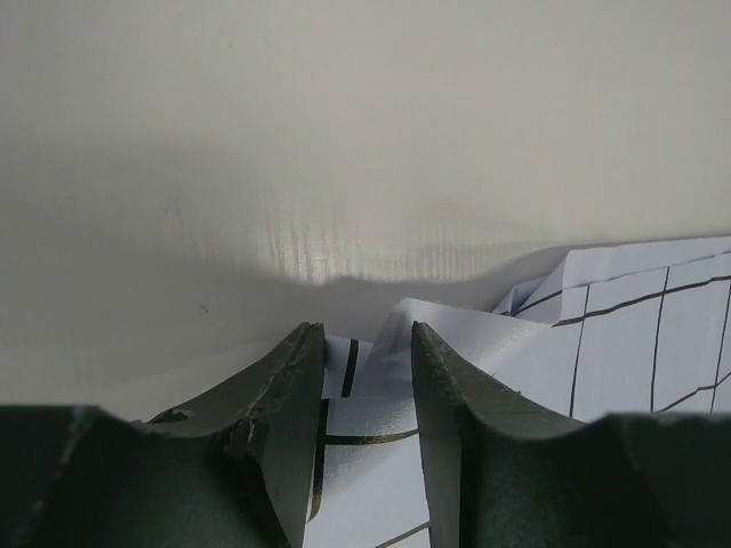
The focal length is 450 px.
Need depth of pixel (610, 109) from the camera. Roughly is fine. Answer in a sentence.
The depth is 9 inches.
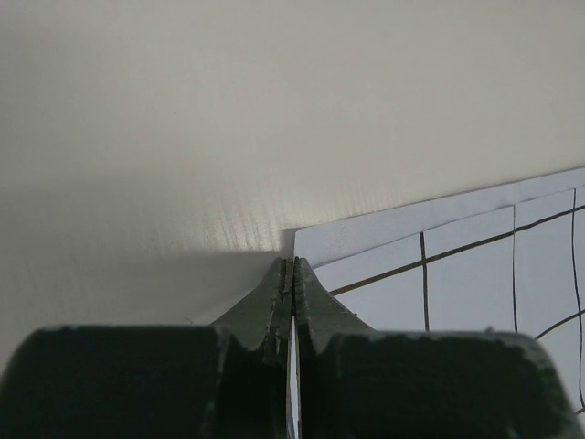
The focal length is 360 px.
Need depth of pixel (451, 275) from the camera. Roughly is fine. Answer in a sentence.
The depth is 8 inches.
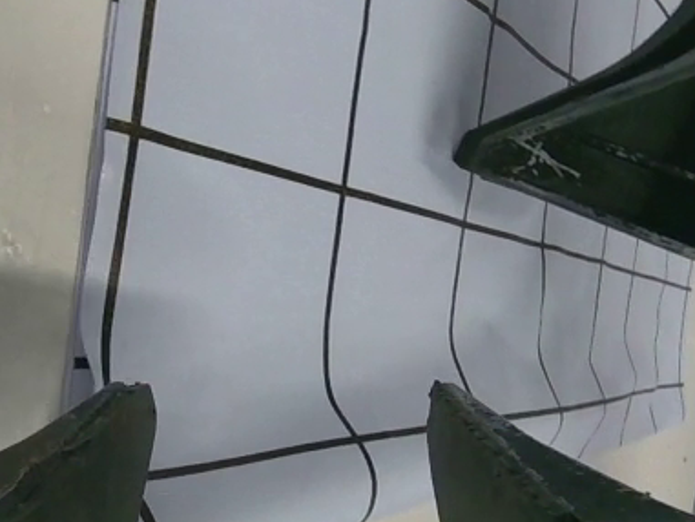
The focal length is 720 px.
Need depth of pixel (429, 285) from the camera. Roughly is fine. Answer in a sentence.
The depth is 11 inches.
